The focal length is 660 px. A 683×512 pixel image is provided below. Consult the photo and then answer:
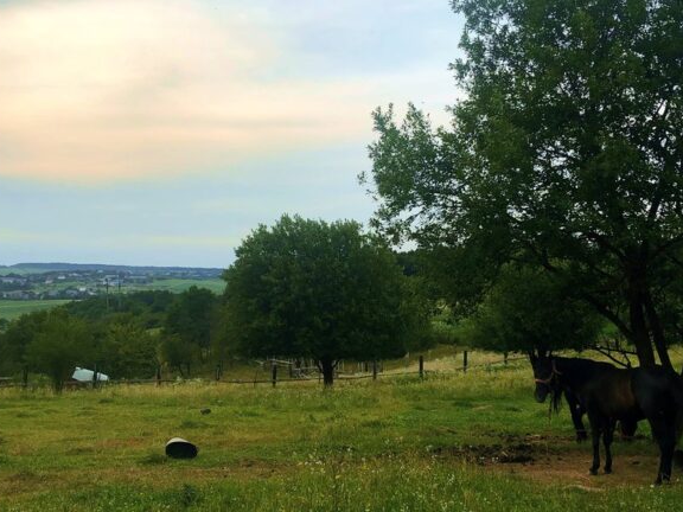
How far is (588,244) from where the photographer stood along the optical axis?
12.2m

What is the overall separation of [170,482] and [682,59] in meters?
11.3

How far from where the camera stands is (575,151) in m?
11.6

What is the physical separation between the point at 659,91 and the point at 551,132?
196 centimetres

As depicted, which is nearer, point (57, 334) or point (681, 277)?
point (681, 277)

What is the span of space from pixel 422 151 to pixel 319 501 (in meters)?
7.83

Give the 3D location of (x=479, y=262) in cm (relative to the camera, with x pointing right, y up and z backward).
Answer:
(272, -13, -1300)

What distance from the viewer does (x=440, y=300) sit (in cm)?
1472

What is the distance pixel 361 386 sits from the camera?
32673 millimetres

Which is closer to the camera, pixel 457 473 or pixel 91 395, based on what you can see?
pixel 457 473

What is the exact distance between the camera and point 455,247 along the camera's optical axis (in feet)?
44.2

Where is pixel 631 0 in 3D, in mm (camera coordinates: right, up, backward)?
(4825, 4251, -10904)

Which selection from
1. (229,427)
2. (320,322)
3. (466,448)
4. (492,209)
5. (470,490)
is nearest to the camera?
(470,490)

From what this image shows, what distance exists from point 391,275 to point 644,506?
33.8m

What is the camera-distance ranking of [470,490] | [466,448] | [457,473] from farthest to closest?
[466,448], [457,473], [470,490]

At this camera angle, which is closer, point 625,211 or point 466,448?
point 625,211

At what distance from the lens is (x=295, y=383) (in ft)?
146

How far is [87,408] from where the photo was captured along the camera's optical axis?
2662 centimetres

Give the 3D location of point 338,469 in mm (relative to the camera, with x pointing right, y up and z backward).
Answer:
(-45, -3466, -10756)

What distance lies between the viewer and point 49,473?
12.8 metres

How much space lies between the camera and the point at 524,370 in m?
39.5

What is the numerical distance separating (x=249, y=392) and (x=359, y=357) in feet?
37.4

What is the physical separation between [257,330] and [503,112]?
2975 centimetres
